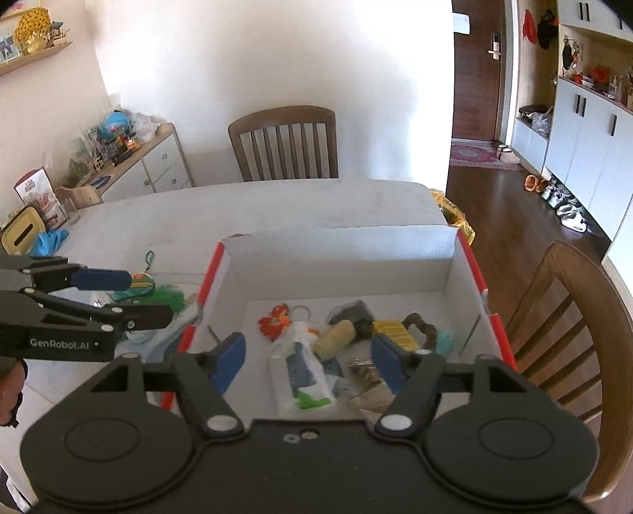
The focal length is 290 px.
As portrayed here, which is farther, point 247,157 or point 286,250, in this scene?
point 247,157

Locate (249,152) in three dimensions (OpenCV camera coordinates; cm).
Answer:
(-26.6, -51.7, 120.8)

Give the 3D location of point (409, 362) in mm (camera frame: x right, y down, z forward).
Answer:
(35, 33, 97)

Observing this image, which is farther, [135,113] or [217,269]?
[135,113]

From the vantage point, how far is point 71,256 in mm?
587

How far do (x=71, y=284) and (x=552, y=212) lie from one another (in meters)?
2.492

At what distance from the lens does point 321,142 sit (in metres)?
1.157

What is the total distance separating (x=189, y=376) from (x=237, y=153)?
1.248 m

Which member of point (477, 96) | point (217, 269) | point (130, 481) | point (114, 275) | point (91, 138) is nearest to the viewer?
point (130, 481)

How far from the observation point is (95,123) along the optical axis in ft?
3.354

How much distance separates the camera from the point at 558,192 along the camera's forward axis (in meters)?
1.587

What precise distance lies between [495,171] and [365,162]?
162.5 cm

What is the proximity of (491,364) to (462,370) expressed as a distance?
1.0cm

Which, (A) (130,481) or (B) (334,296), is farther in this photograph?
(B) (334,296)

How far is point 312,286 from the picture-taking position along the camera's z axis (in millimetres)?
375

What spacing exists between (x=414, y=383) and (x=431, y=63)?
1281mm

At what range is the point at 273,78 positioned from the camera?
103.6 cm

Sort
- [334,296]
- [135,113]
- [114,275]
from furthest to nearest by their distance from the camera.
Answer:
[135,113], [334,296], [114,275]

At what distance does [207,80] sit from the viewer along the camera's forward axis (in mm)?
1039

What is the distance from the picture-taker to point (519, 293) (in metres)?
1.220

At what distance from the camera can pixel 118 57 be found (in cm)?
91.0

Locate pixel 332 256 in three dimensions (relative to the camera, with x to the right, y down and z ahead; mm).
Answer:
(27, -16, 342)

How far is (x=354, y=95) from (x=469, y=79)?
6.380ft
